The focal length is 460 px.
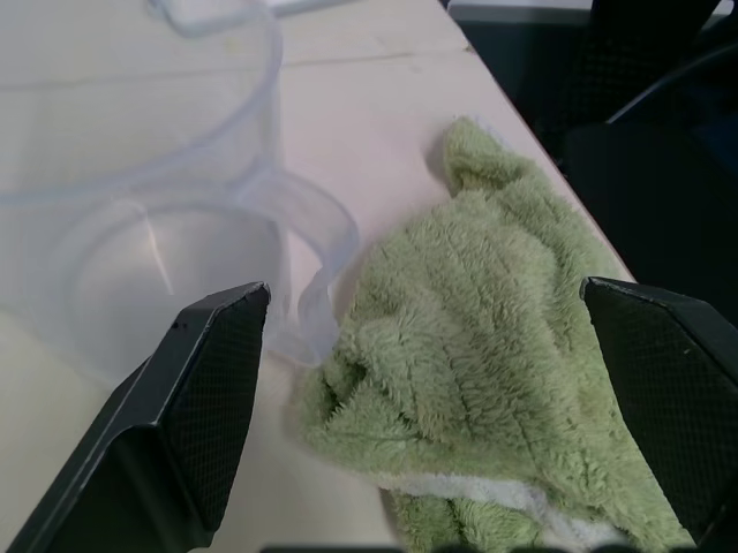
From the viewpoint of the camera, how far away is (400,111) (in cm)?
26.2

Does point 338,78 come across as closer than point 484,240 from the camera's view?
No

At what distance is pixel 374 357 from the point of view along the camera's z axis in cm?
13.3

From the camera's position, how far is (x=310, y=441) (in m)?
0.136

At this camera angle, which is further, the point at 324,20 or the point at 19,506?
the point at 324,20

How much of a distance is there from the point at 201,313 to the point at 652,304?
0.251 ft

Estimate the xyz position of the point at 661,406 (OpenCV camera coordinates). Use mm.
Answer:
(49, 22, 75)

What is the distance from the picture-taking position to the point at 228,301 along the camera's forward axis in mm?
83

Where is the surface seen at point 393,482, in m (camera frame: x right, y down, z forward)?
(0.009, 0.061, 0.133)

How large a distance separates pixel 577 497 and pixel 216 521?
0.099 metres

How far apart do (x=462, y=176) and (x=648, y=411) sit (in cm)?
15.1

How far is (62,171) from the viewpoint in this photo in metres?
0.207

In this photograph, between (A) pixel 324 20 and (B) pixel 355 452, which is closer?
(B) pixel 355 452

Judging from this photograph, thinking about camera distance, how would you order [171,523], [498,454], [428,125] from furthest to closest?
[428,125]
[498,454]
[171,523]

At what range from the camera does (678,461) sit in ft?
0.235

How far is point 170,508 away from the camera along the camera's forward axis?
0.062 metres

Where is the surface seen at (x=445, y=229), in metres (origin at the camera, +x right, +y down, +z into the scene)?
(0.030, -0.016, 0.171)

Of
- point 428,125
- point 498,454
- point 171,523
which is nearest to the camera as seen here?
point 171,523

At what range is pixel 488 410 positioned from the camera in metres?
0.123

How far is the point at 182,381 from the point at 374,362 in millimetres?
76

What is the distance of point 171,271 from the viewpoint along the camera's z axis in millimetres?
186

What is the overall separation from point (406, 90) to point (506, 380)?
20.5 cm

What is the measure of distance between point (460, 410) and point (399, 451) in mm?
22
